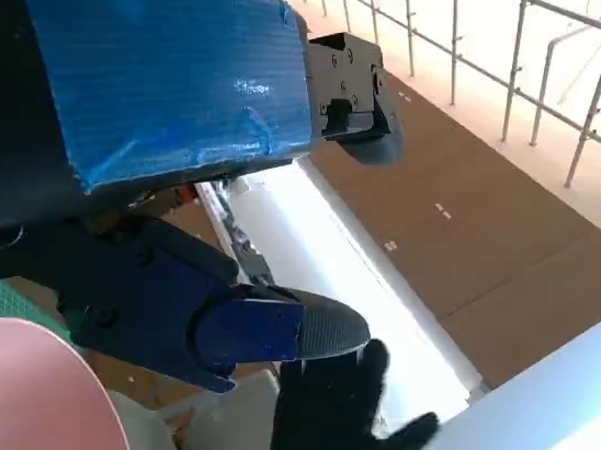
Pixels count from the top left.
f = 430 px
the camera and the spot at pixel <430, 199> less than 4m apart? yes
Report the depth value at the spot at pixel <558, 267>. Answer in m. approximately 2.06m
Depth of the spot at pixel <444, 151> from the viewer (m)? approximately 2.71m
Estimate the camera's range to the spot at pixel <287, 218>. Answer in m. approximately 2.76m
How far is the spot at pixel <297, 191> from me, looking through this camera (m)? approximately 2.88m
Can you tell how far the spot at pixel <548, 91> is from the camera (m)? approximately 2.76m
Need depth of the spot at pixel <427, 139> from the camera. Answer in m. approximately 2.81m
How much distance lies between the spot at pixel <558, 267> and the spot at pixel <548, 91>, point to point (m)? approximately 1.35m
